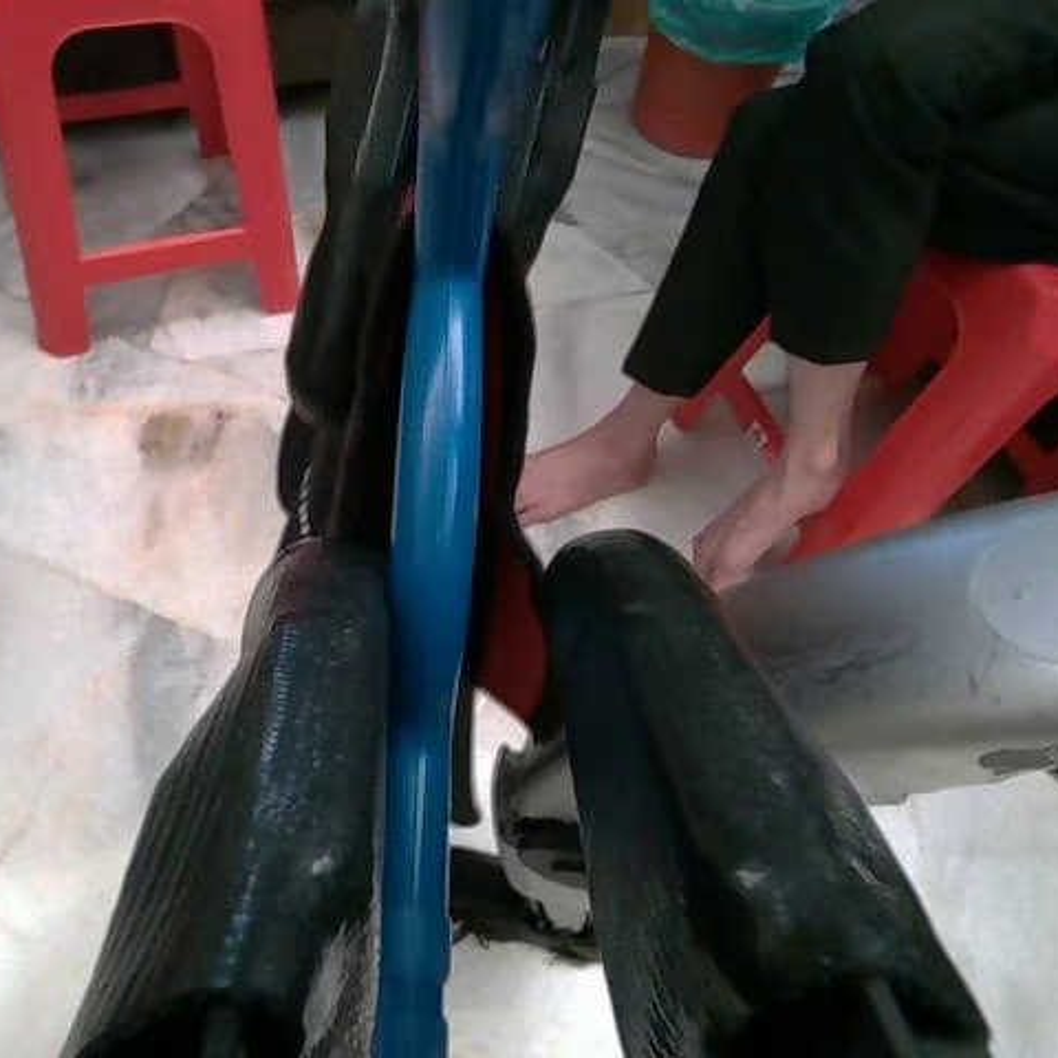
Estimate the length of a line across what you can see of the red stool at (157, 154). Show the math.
Physical size ≈ 30.1 cm
Edges: (5, 180), (279, 134)
Size in pixels = √((279 − 5)² + (180 − 134)²) = 278 px
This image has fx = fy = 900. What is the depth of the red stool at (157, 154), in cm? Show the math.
Distance = focal length × physical size / size in pixels = 900 × 30.1 / 278 = 97.4 cm
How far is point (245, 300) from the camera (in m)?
1.219
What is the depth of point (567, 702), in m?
0.086
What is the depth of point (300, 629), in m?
0.076
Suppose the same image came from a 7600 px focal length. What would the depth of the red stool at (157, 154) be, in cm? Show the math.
Distance = focal length × physical size / size in pixels = 7600 × 30.1 / 278 = 822.9 cm
